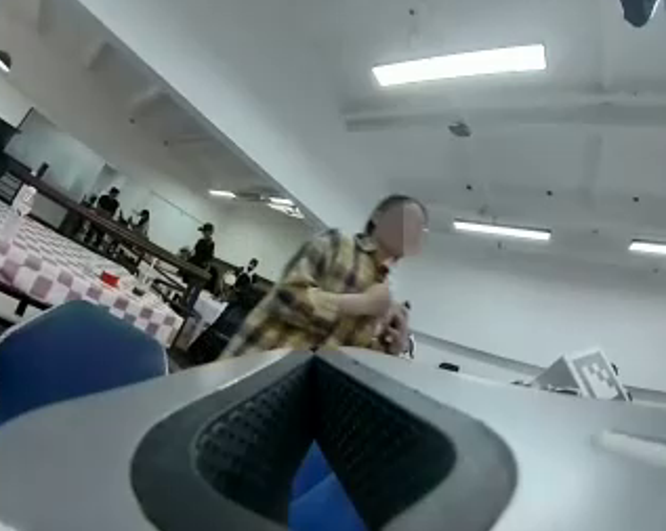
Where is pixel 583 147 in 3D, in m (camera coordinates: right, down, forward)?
(2.692, -1.112, 2.755)

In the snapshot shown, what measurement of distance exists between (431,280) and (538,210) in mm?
2071

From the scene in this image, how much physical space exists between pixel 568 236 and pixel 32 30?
10.242m

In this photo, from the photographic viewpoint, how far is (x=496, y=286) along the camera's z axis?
4825 millimetres

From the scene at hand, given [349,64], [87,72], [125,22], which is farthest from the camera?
[87,72]

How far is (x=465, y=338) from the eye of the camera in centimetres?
485.4

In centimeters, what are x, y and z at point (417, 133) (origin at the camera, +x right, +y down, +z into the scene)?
(106.1, -159.7, 361.2)

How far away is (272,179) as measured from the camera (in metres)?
3.167

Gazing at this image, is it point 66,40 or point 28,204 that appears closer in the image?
point 28,204

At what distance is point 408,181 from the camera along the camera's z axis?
462.9cm

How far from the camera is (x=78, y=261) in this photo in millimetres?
1373

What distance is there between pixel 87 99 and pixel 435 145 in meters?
6.832

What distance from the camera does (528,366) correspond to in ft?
14.151

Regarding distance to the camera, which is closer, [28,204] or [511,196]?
[28,204]

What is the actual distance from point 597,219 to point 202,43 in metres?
5.089

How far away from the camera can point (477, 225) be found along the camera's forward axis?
3921mm

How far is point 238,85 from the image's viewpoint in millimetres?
2547

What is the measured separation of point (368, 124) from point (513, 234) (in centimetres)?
228.2

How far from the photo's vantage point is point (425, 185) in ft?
14.969

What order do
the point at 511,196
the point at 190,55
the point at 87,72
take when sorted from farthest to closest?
the point at 87,72, the point at 511,196, the point at 190,55

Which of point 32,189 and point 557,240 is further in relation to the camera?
point 557,240

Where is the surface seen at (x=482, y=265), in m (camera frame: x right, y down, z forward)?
(2.431, 0.062, 5.022)

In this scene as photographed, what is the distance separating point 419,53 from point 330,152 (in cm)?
160.6
